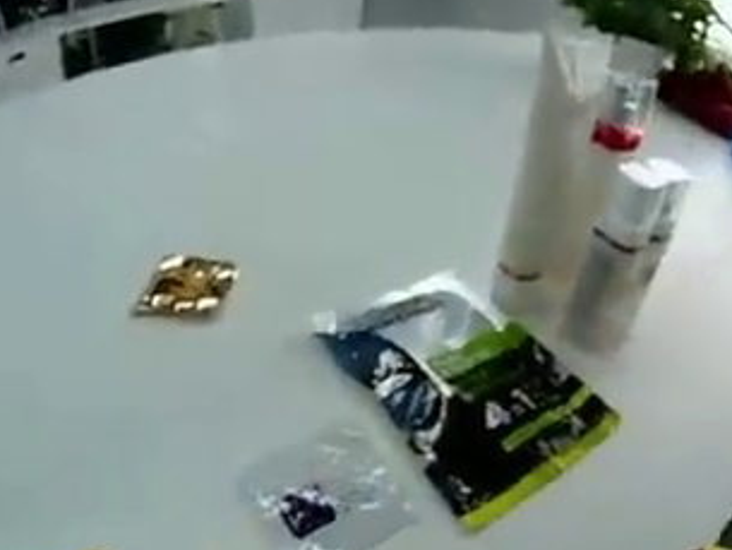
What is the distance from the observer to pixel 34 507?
19.8cm

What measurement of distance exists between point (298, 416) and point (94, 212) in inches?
12.05

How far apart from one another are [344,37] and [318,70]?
0.361 meters

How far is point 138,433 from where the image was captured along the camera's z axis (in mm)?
242

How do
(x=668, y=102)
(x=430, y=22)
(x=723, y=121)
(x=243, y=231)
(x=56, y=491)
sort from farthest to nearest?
(x=430, y=22) > (x=668, y=102) > (x=723, y=121) > (x=243, y=231) > (x=56, y=491)

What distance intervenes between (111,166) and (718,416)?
60.1 centimetres

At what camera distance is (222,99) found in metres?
0.684

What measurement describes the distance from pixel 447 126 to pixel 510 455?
0.476m

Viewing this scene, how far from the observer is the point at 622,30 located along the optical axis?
844 millimetres

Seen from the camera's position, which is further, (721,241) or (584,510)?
(721,241)

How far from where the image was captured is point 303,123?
0.600 metres

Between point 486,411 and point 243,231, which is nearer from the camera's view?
point 486,411

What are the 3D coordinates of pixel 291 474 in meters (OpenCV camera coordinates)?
(-0.036, 0.095, 0.230)

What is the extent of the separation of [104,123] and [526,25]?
2583mm

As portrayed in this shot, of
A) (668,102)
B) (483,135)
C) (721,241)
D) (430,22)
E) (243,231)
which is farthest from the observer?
(430,22)

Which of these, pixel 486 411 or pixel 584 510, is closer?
pixel 584 510

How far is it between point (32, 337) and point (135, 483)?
0.499 feet

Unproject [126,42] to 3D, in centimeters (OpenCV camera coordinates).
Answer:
(-143.4, -144.6, 260.0)

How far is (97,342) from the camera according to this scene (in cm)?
29.5

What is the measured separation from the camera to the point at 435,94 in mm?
740

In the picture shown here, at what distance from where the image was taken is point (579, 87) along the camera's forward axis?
0.798 feet

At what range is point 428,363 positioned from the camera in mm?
286

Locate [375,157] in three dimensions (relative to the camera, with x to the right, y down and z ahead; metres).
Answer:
(0.010, -0.124, 0.525)
